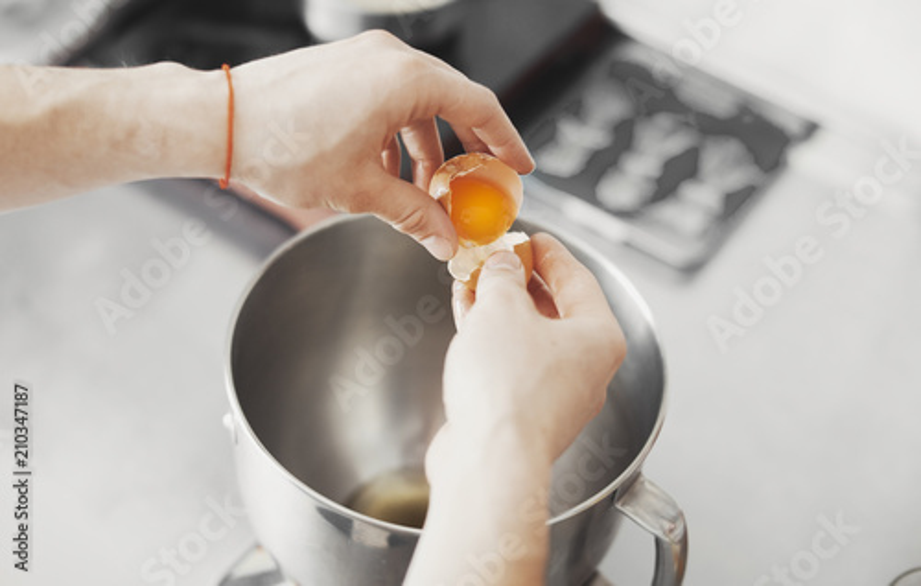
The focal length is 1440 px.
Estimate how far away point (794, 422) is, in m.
0.91
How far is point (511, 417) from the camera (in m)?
0.66
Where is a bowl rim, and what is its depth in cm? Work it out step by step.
Pixel: (404, 527)
Opposite edges: (223, 365), (665, 384)
Size in the image = √((665 − 223)² + (384 − 365)²) = 442 px
Real size ≈ 21.2 cm
Depth = focal length × real size ÷ size in the image = 1440 × 21.2 ÷ 442 = 69.1 cm
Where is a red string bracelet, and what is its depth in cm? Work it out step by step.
Pixel: (229, 128)
Opposite edges: (225, 188), (229, 67)
Size in the image = √((229 − 225)² + (188 − 67)²) = 121 px
Real size ≈ 6.4 cm
Depth = focal length × real size ÷ size in the image = 1440 × 6.4 ÷ 121 = 76.2 cm
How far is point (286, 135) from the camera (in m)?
0.73
